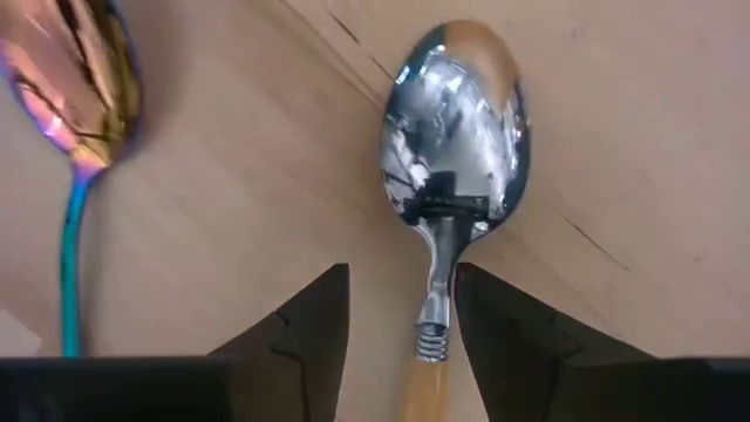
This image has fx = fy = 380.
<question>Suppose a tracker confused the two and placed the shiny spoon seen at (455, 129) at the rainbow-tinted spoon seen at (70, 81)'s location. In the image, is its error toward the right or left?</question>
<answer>left</answer>
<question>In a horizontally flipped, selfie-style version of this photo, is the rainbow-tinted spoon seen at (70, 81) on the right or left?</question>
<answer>right</answer>
